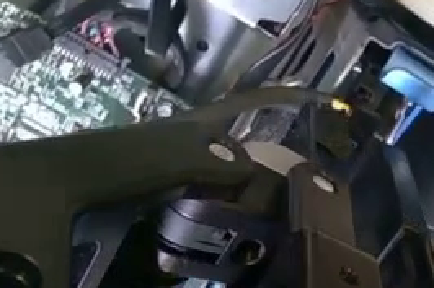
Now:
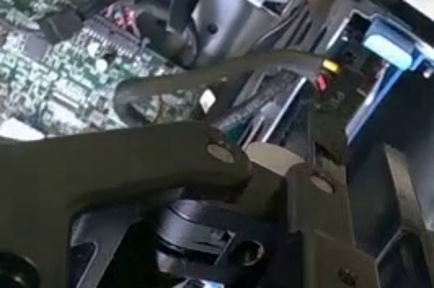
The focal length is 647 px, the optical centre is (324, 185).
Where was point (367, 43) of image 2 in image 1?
[386, 78]
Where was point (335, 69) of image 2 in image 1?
[346, 109]
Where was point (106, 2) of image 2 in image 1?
[80, 17]
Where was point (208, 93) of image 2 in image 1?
hidden
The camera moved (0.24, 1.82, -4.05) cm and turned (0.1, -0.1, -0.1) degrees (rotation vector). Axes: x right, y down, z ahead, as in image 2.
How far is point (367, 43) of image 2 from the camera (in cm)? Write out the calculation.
In image 1: (386, 78)
Lens distortion: small
Corrected for the turn = (386, 78) rotated by (-0.1, 0.1, 0.1) degrees = (387, 79)
Shift in y = 79 - 43 = 36 px
Pixels from centre = 79 - 185 = -106 px
Depth = (focal length × move down - pixels from centre × move ahead) / shift = (647 × 1.82 - (-106) × (-4.05)) / 36 = (1177.54 - 429.3) / 36 = 748.24 / 36 = 20.8 cm
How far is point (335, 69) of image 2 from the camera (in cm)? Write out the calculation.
In image 1: (346, 109)
Lens distortion: small
Corrected for the turn = (346, 109) rotated by (-0.1, 0.1, 0.1) degrees = (347, 110)
Shift in y = 110 - 69 = 41 px
Pixels from centre = 110 - 185 = -75 px
Depth = (focal length × move down - pixels from centre × move ahead) / shift = (647 × 1.82 - (-75) × (-4.05)) / 41 = (1177.54 - 303.75) / 41 = 873.79 / 41 = 21.3 cm
